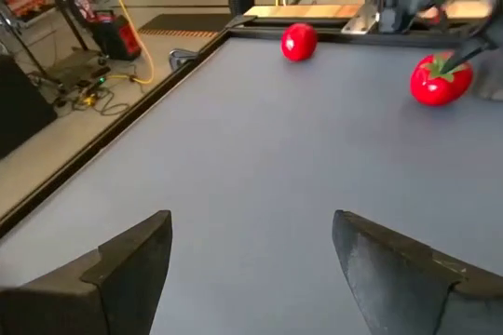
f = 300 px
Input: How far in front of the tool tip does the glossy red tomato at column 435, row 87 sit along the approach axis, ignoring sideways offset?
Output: About 31.1 cm.
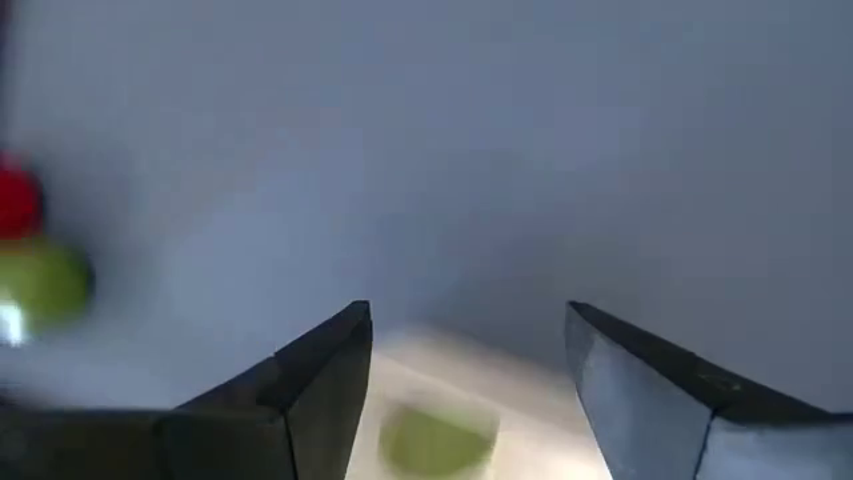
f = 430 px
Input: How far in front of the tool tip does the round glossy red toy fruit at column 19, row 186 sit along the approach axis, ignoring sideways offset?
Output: About 17.7 cm.
